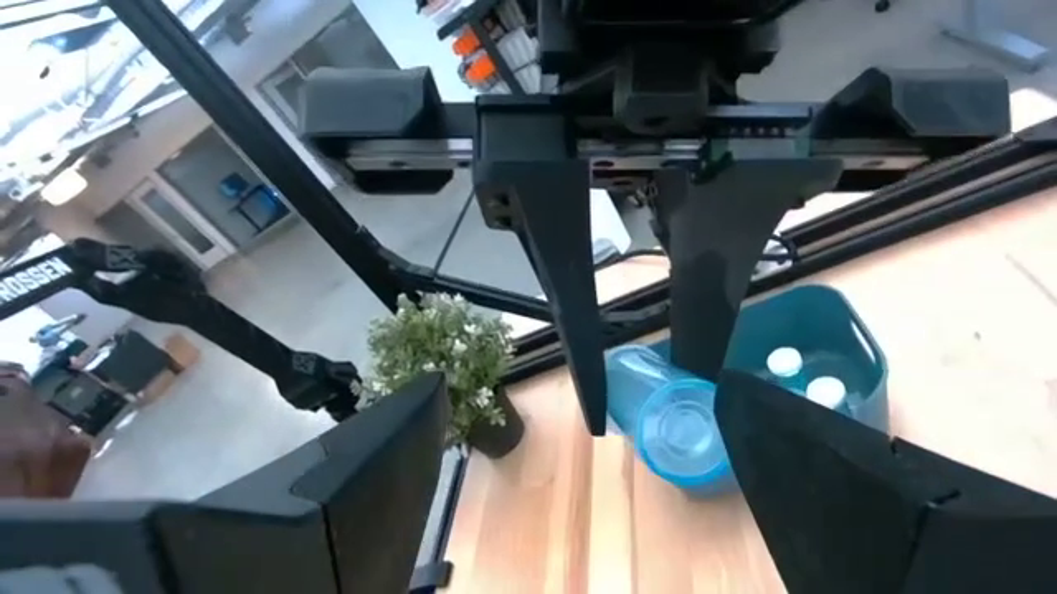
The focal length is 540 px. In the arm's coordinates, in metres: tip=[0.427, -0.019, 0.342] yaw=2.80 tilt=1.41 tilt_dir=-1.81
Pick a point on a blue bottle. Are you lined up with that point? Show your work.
Blue bottle: at (677, 433)
Where the gripper would land if lowered vertically: (618, 437)
Gap right in the image ~ 0.011 m
Gap up in the image ~ -0.001 m
Image right, in the arm's axes = (cos(yaw), sin(yaw)) = (cos(2.80), sin(2.80)) = (-0.942, 0.335)
Image up, in the arm's axes = (-sin(yaw), cos(yaw)) = (-0.335, -0.942)
Move = gap right * image right + gap up * image up = 0.011 * (-0.942, 0.335) + (-0.001) * (-0.335, -0.942) = (-0.010, 0.005) m
Goal = tip + move = (0.427, -0.019) + (-0.010, 0.005) = (0.417, -0.014) m
Distance to move = sqrt((-0.010)**2 + 0.005**2) = 0.011 m
Lined up (within 0.02 m)? 0.011 < 0.02, so yes
